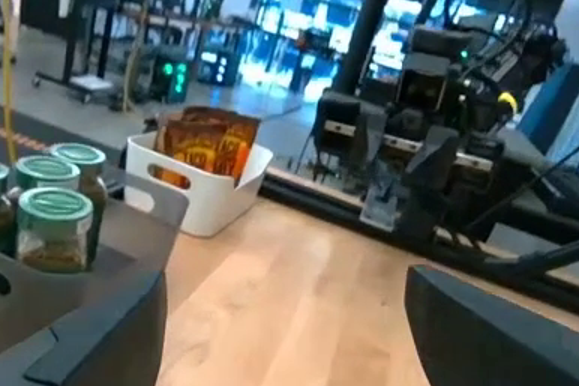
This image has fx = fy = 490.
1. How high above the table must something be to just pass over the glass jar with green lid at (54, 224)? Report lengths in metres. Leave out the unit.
0.111
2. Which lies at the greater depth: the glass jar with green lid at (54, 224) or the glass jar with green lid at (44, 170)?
glass jar with green lid at (44, 170)
